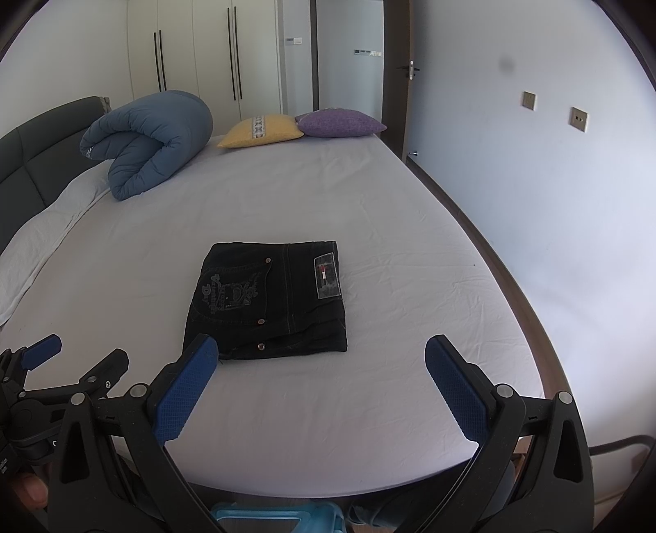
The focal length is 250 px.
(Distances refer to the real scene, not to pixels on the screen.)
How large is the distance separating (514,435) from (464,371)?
3.6 centimetres

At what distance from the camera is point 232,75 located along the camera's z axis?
1774 millimetres

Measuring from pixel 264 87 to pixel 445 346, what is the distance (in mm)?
2658

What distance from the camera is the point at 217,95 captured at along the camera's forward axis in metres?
1.89

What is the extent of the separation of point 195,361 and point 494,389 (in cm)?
11.5

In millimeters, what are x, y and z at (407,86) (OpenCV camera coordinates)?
(706, -1607, 1701)

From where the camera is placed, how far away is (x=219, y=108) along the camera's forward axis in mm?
1980

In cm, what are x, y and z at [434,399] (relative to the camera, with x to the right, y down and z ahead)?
(14.5, 17.0, 28.8)

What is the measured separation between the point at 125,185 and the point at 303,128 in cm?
81.5

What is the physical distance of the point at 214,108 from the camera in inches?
77.55

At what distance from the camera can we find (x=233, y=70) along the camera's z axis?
5.687 ft

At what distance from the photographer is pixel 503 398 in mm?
65

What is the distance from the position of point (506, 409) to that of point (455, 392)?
26mm

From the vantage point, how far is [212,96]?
1.87 metres

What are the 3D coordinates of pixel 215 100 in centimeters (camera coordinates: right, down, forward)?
(-109.1, -168.5, 191.0)

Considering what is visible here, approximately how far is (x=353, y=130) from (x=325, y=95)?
7.000ft

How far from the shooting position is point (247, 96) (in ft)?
6.45

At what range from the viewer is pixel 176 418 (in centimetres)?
6.8
